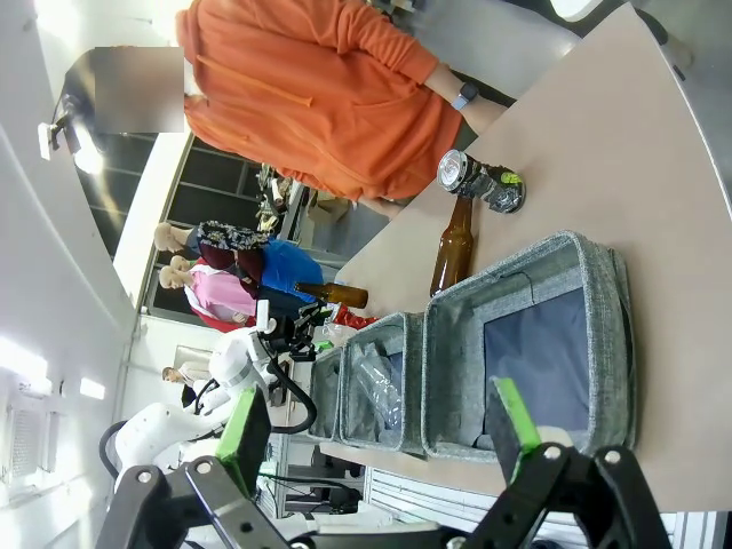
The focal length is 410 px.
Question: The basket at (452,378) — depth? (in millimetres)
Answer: Close to 581 millimetres.

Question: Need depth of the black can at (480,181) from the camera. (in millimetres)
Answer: The camera is 532 millimetres from the black can at (480,181).

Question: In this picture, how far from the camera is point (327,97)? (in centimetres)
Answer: I'd say 79.3 centimetres.

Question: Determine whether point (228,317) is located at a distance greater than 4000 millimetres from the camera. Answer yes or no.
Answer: No.

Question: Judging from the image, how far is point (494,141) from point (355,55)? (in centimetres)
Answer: I get 34.6 centimetres.

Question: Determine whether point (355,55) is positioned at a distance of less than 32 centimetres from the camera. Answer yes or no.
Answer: No.

